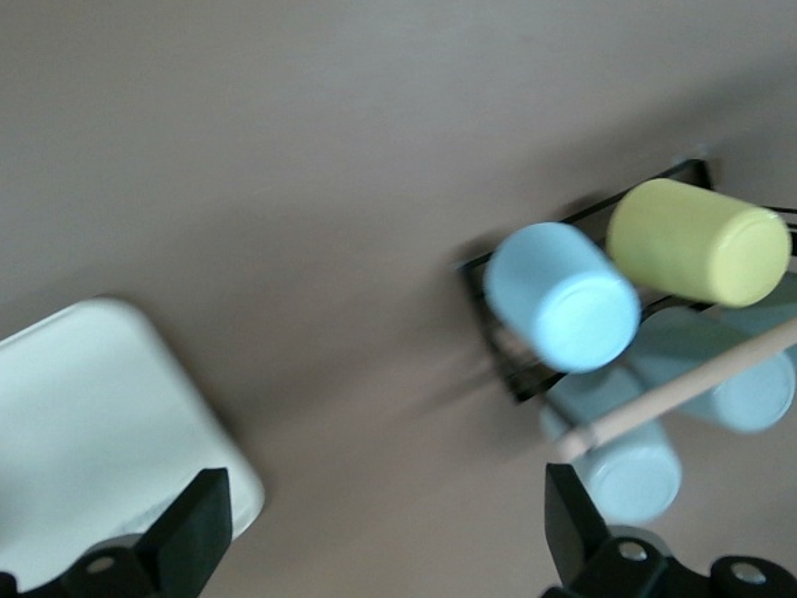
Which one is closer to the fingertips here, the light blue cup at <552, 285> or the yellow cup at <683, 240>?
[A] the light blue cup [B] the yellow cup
A

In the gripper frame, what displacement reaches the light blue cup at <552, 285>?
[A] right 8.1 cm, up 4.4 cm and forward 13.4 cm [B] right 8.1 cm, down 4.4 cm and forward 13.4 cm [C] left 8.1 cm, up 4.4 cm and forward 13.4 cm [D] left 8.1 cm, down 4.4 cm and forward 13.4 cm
A

